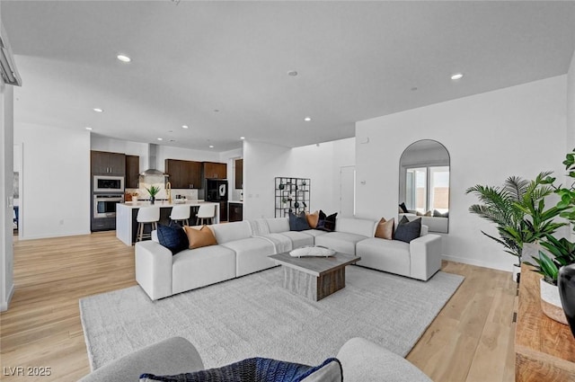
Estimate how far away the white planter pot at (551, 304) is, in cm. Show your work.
Endpoints: (540, 279), (567, 324)
Actual span ~ 20.9 cm
Apparent span = sqrt((567 - 540)**2 + (324 - 279)**2) = 52 px
Focal length ~ 250 px
Depth = focal length * actual span / apparent span = 250 * 20.9 / 52 = 100.5 cm
